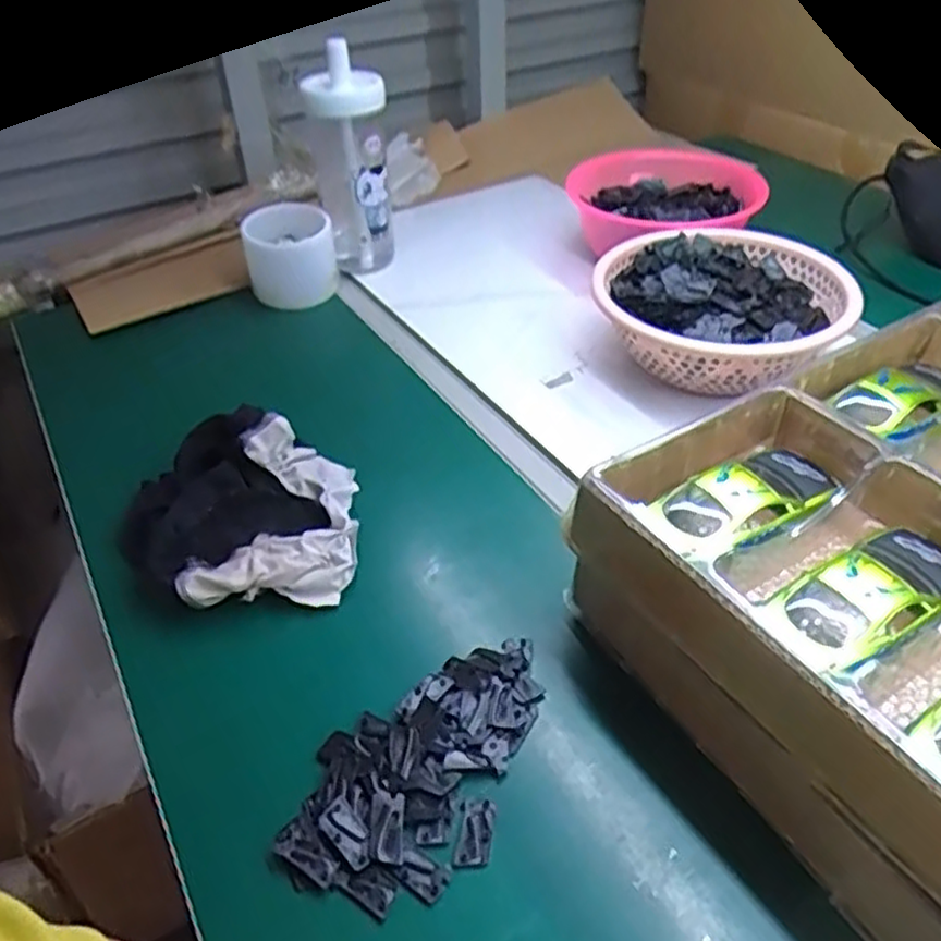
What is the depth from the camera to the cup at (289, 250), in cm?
80.8
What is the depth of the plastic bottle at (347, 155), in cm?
77.0
